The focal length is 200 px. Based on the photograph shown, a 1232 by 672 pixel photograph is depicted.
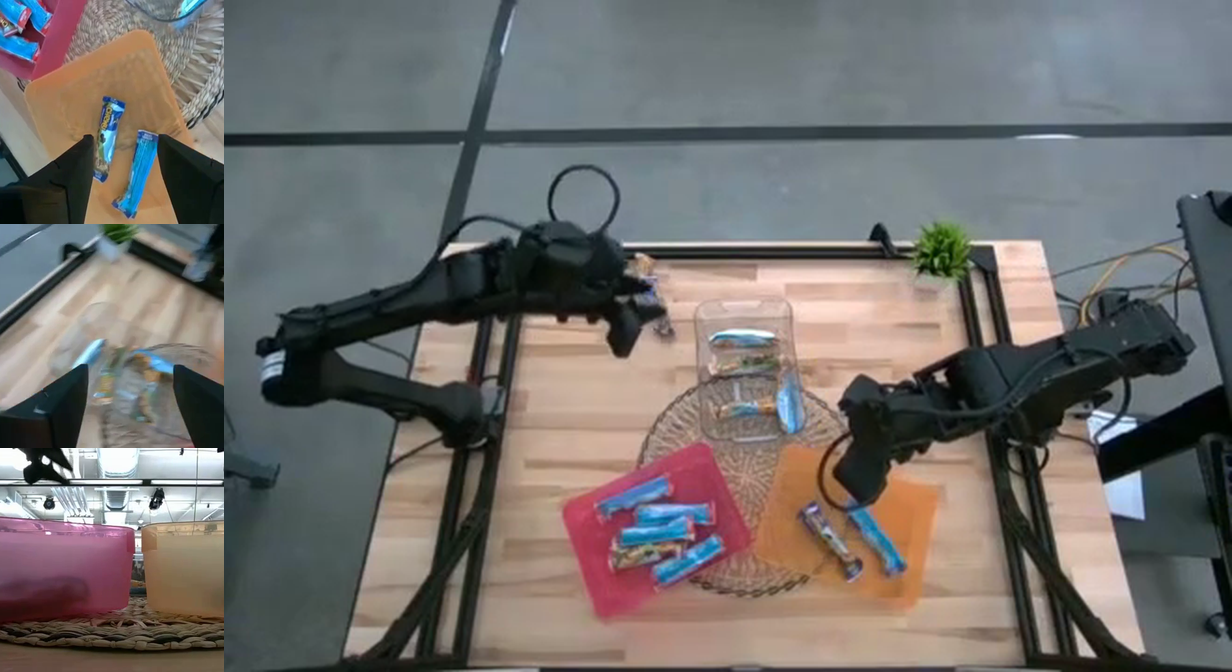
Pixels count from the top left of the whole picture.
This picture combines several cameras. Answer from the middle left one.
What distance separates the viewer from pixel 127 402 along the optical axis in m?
0.39

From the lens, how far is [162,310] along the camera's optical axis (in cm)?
55.2

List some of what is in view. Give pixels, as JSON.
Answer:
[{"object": "clear plastic box", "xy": [92, 342]}]

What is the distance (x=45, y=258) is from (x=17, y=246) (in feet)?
0.94

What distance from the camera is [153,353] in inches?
18.29

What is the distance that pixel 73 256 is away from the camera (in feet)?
1.92

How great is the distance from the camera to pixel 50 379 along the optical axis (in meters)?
0.39

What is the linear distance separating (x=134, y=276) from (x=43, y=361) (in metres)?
0.37

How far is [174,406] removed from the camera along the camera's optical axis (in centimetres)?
40.1

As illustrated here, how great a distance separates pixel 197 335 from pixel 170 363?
0.13 m

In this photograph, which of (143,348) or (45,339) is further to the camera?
(143,348)

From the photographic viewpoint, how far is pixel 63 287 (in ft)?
1.72

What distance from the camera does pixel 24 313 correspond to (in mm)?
455

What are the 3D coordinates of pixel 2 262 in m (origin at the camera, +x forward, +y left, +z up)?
(1.676, 0.916, 0.610)

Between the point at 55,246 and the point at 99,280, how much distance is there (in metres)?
1.60

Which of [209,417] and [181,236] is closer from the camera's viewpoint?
[209,417]

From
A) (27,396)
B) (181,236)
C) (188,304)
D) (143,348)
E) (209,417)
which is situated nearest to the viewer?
(209,417)

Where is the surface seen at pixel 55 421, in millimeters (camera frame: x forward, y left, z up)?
(62, 17, -27)
